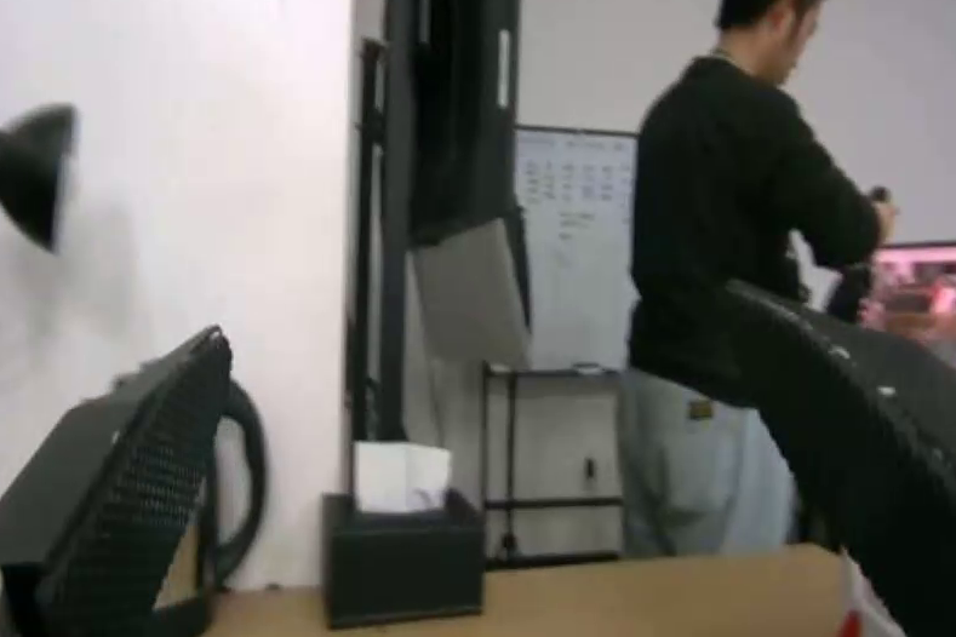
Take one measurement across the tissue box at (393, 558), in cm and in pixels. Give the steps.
Real size ~ 20.9 cm
Endpoints: (323, 561), (484, 556)
Size in pixels = sqrt((484 - 323)**2 + (561 - 556)**2) = 161 px
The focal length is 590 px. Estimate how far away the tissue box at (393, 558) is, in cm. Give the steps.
Depth = focal length * real size / size in pixels = 590 * 20.9 / 161 = 76.6 cm
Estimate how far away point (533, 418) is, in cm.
303.0
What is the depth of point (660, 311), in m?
1.35
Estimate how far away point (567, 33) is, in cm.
307.1
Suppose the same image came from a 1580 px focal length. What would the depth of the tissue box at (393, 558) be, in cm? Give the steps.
Depth = focal length * real size / size in pixels = 1580 * 20.9 / 161 = 205.1 cm
